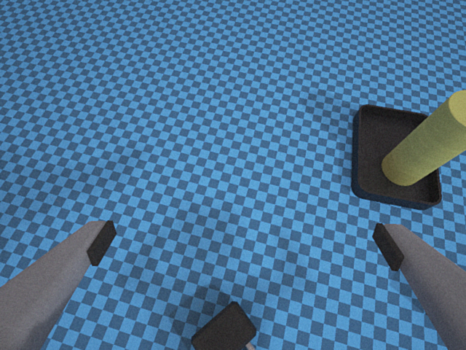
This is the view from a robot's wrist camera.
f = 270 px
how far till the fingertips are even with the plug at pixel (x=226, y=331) 32 millimeters
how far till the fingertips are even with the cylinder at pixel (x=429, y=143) 118 millimeters
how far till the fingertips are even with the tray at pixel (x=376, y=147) 179 millimeters
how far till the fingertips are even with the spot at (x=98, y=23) 322 millimeters
